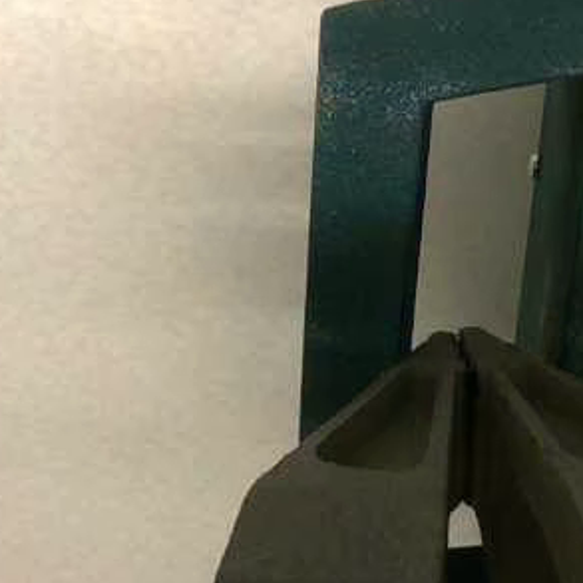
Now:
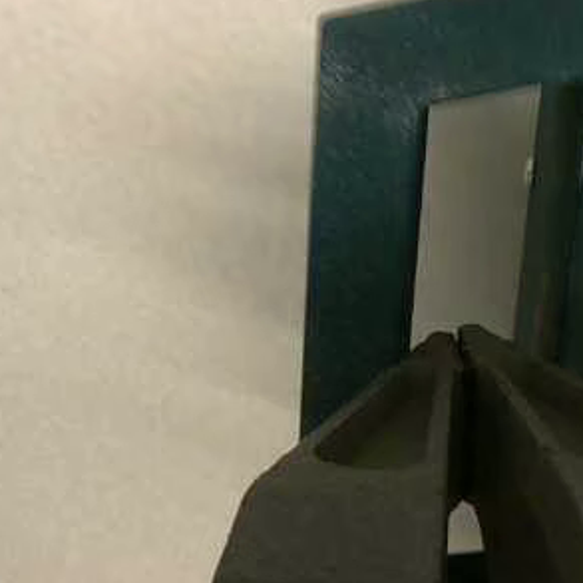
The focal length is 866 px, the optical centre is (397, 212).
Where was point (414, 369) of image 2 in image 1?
on the gripper
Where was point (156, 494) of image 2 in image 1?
out of view
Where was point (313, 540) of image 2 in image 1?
on the gripper
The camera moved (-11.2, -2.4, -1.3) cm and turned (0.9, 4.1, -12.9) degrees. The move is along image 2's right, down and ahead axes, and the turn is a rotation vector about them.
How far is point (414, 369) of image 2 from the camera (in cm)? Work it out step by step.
Same point in image 1: it moves with the camera, so can't triangulate
Depth ≈ 11.6 cm
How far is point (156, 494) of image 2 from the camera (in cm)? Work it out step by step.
Same point in image 1: out of view, so can't triangulate
Depth ≈ 24.2 cm
